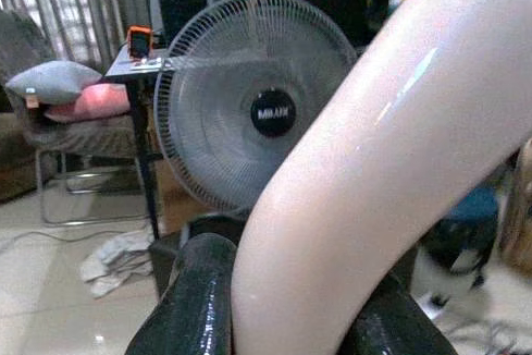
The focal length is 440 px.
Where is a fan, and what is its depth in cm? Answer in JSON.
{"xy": [254, 68], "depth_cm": 82.4}
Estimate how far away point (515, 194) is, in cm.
120.9
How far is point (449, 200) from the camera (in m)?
0.064
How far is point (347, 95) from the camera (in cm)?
6.3
